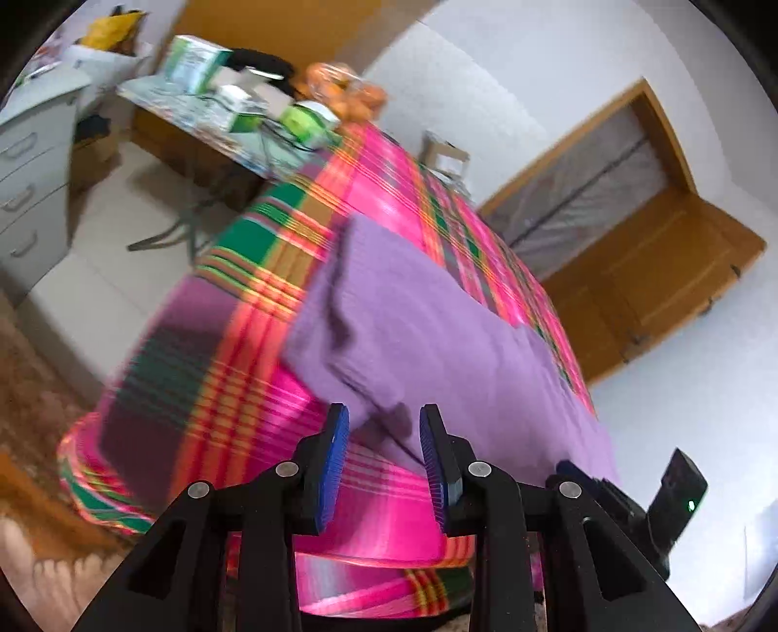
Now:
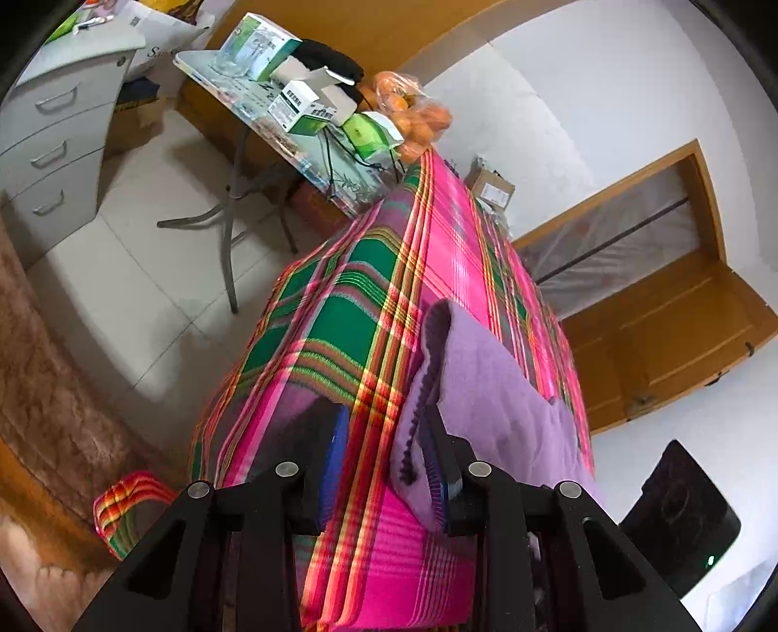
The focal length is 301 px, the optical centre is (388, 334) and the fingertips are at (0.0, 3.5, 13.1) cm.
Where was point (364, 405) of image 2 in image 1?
[263, 297]
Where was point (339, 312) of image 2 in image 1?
[241, 229]
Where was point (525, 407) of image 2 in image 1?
[476, 324]
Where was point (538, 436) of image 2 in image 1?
[498, 353]
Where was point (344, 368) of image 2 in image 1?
[239, 265]
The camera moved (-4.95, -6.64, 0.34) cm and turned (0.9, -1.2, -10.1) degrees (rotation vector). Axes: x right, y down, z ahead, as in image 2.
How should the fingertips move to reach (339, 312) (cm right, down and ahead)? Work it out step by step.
In image 1: (241, 229)
Lens distortion: too large to triangulate
Depth ≈ 16.5 cm
Right of the camera = (x − centre x) × depth / focal length = (339 − 388) × 16.5 / 301 = -2.7 cm
Down from the camera = (y − centre y) × depth / focal length = (312 − 334) × 16.5 / 301 = -1.2 cm
Offset = (right, down, depth) − fingertips = (-2.7, -1.2, 16.5) − (0.0, 3.5, 13.1) = (-2.7, -4.7, 3.4) cm
Between the fingers? no
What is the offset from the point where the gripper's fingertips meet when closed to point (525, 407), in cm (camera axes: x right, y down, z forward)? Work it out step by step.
In image 1: (476, 324)
Lens distortion: too large to triangulate
Depth ≈ 25.6 cm
Right of the camera ≈ 12.9 cm
Down from the camera ≈ 6.8 cm
Offset = (right, down, depth) − fingertips = (12.9, 6.8, 25.6) − (0.0, 3.5, 13.1) = (12.9, 3.3, 12.5) cm
Between the fingers? no
